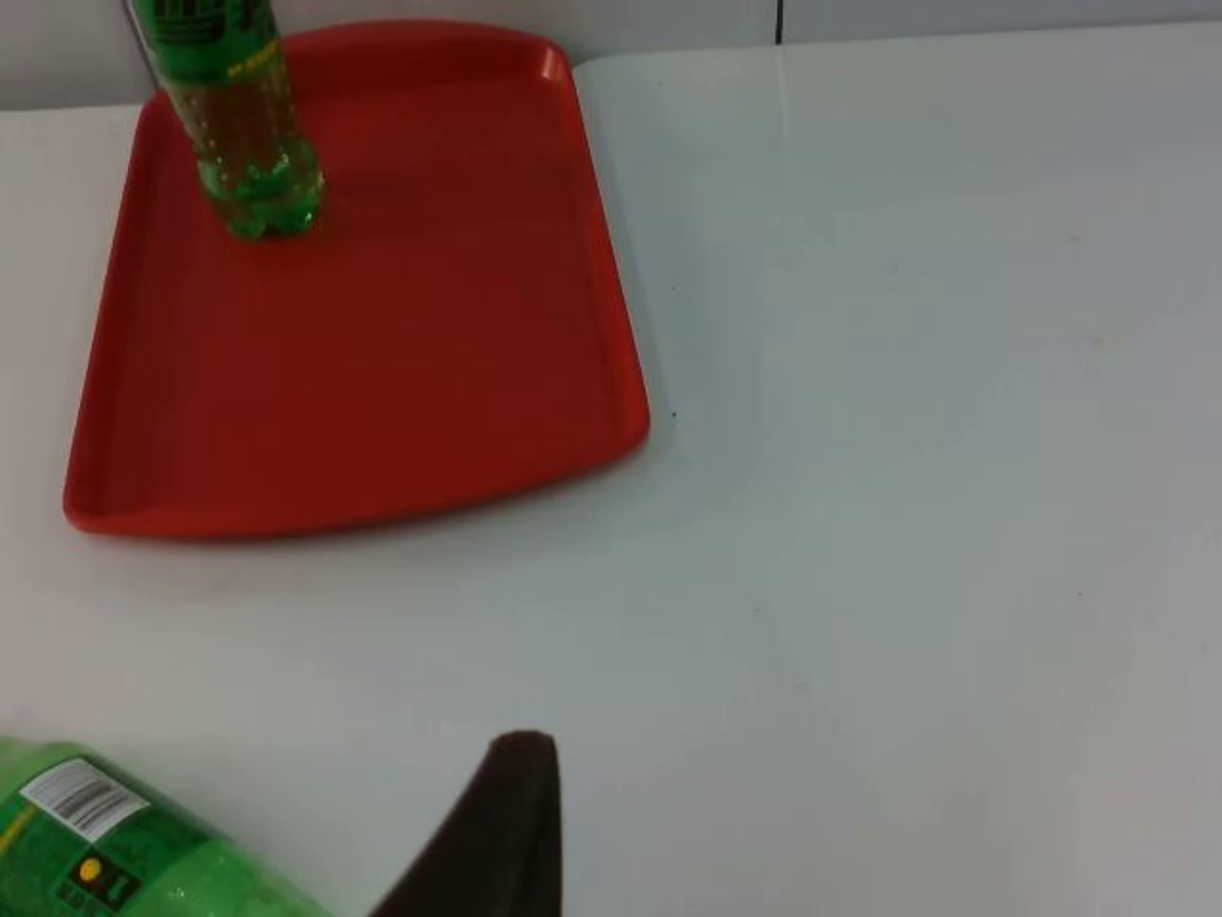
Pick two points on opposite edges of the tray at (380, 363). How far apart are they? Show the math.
Physical span ≈ 25.7 cm
Edges: (95, 325), (605, 228)
Apparent span = sqrt((605 - 95)^2 + (325 - 228)^2) = 519 px
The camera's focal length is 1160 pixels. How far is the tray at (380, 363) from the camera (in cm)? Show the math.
Depth = focal length * physical span / apparent span = 1160 * 25.7 / 519 = 57.4 cm
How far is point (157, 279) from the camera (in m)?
0.61
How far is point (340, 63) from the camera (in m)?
0.70
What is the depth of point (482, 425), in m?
0.53
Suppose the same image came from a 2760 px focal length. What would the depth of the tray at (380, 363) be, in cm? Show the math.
Depth = focal length * physical span / apparent span = 2760 * 25.7 / 519 = 136.7 cm
